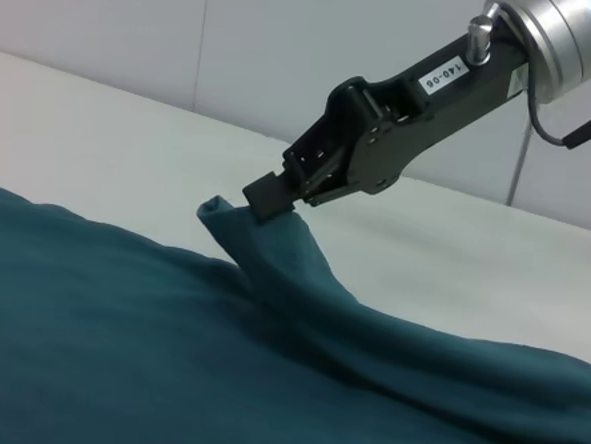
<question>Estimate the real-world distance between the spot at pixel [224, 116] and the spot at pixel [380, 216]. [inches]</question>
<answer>12.0 inches</answer>
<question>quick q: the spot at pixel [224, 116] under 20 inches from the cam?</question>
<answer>No</answer>
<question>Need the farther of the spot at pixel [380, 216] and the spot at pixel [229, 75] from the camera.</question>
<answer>The spot at pixel [229, 75]</answer>
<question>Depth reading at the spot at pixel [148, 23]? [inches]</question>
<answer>38.0 inches</answer>
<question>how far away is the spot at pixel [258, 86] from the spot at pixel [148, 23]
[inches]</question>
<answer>6.5 inches</answer>
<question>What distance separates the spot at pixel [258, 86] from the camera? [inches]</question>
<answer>36.2 inches</answer>
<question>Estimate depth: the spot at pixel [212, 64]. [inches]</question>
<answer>37.1 inches</answer>
